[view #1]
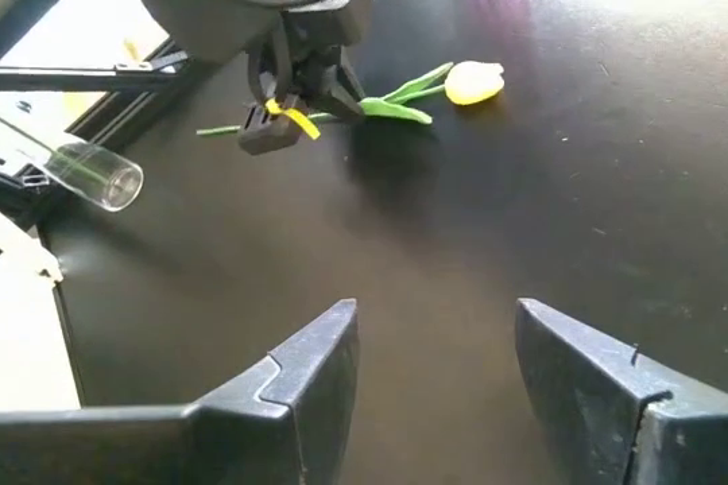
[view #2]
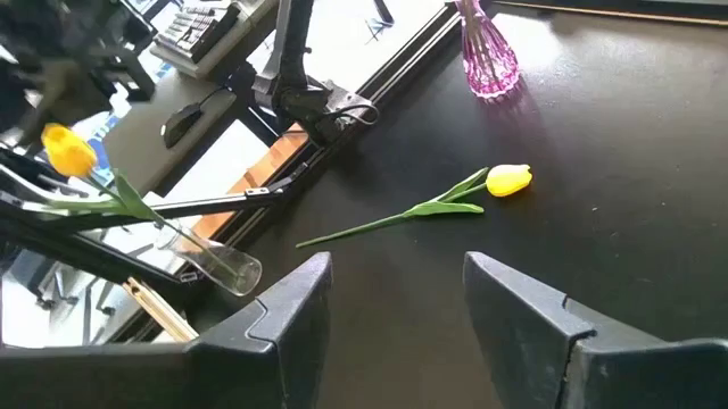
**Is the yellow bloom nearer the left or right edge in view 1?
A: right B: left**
A: right

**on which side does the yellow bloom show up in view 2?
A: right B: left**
B: left

